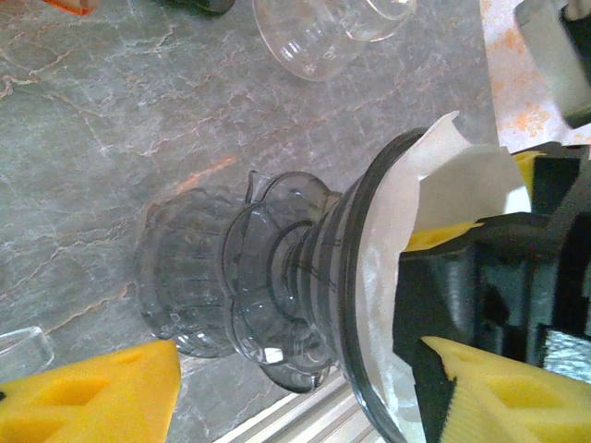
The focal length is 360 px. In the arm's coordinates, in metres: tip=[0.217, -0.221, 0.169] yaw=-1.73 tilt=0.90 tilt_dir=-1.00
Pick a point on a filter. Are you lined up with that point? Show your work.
Filter: at (462, 175)
Spot straight below the gripper: (113, 303)
Gap right in the picture ~ 0.049 m
Gap up in the picture ~ 0.050 m
Picture right, in the arm's axes = (cos(yaw), sin(yaw)) = (cos(-1.73), sin(-1.73)) = (-0.159, -0.987)
Picture up, in the arm's axes = (-sin(yaw), cos(yaw)) = (0.987, -0.159)
Move = gap right * picture right + gap up * picture up = 0.049 * (-0.159, -0.987) + 0.050 * (0.987, -0.159) = (0.042, -0.056) m
Goal = tip + move = (0.217, -0.221) + (0.042, -0.056) = (0.259, -0.277) m
Length of the move = sqrt(0.042**2 + (-0.056)**2) = 0.070 m
Lined up (within 0.02 m)? 0.070 >= 0.02, so no
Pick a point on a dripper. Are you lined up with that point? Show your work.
Dripper: at (306, 268)
Spot straight below the gripper: (113, 303)
Gap right in the picture ~ 0.026 m
Gap up in the picture ~ 0.022 m
Picture right, in the arm's axes = (cos(yaw), sin(yaw)) = (cos(-1.73), sin(-1.73)) = (-0.159, -0.987)
Picture up, in the arm's axes = (-sin(yaw), cos(yaw)) = (0.987, -0.159)
Move = gap right * picture right + gap up * picture up = 0.026 * (-0.159, -0.987) + 0.022 * (0.987, -0.159) = (0.018, -0.029) m
Goal = tip + move = (0.217, -0.221) + (0.018, -0.029) = (0.235, -0.250) m
Length of the move = sqrt(0.018**2 + (-0.029)**2) = 0.034 m
Lined up (within 0.02 m)? 0.034 >= 0.02, so no
